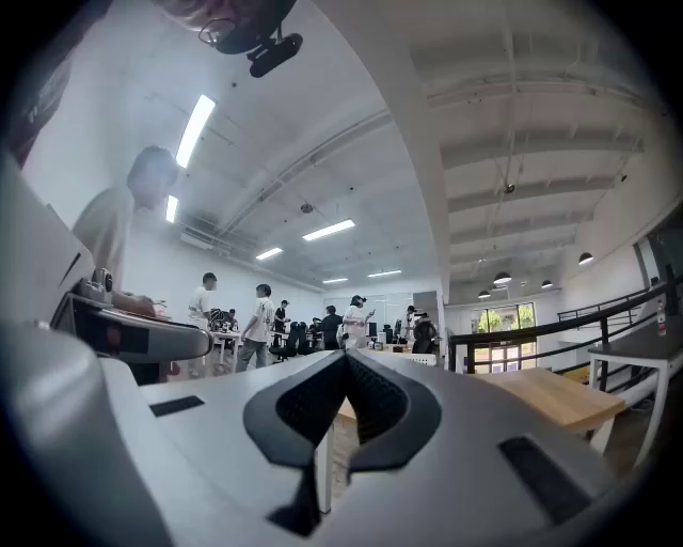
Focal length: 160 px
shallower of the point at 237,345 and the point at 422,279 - the point at 237,345
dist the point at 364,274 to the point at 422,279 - 2.25 m
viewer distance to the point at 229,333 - 2.42 m
